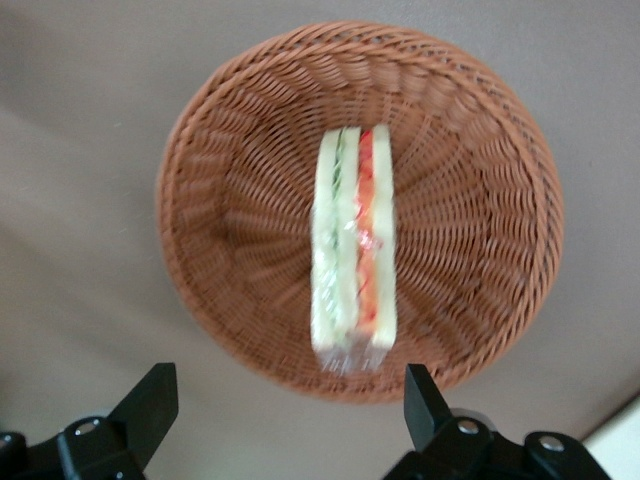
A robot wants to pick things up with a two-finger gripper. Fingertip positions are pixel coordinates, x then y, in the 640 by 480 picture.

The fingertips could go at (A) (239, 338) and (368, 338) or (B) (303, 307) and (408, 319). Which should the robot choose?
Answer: B

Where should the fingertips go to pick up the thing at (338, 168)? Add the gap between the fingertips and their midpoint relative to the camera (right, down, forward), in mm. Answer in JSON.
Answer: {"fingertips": [[304, 287], [406, 294]], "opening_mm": 63, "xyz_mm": [20, 28, 241]}

